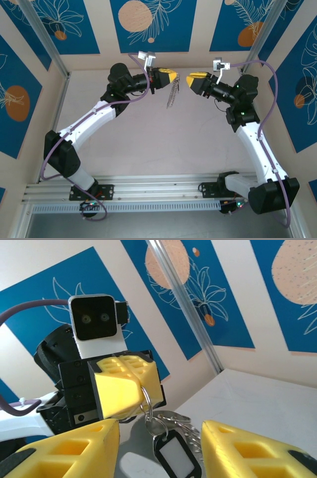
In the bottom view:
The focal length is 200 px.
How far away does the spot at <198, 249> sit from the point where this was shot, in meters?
0.659m.
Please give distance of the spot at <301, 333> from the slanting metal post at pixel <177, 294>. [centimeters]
51.0cm.
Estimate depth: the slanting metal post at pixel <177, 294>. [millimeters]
873mm.
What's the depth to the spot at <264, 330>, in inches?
24.8in.
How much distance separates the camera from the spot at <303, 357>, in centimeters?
56.6cm.
